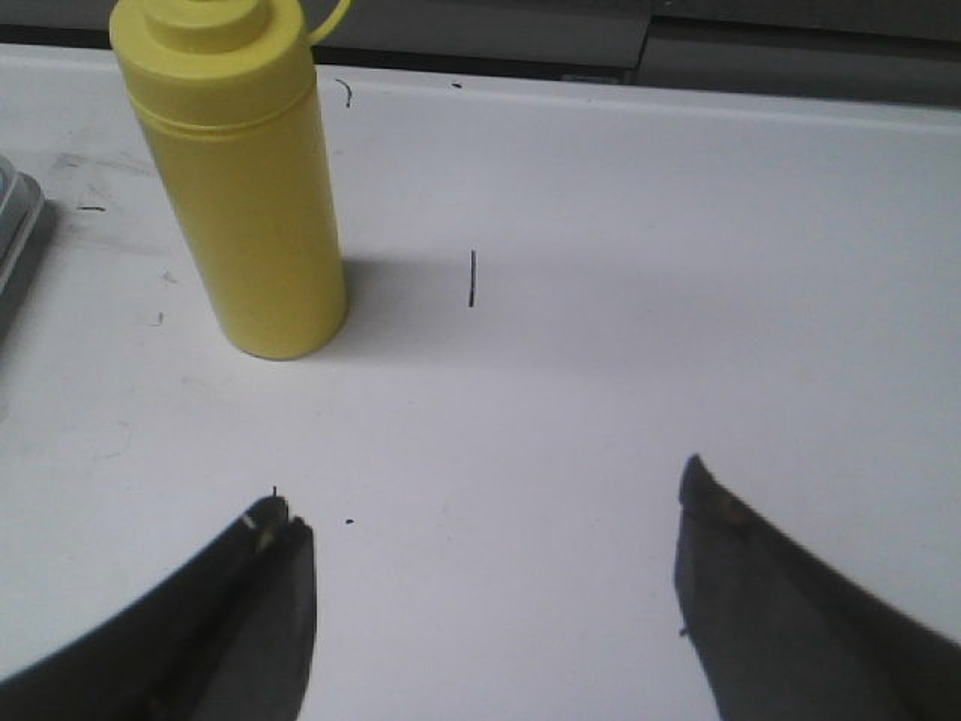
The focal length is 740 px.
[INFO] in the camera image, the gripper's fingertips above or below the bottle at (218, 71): below
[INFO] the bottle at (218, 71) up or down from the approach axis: up
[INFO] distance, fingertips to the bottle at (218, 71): 17.8 centimetres
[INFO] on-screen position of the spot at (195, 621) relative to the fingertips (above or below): below
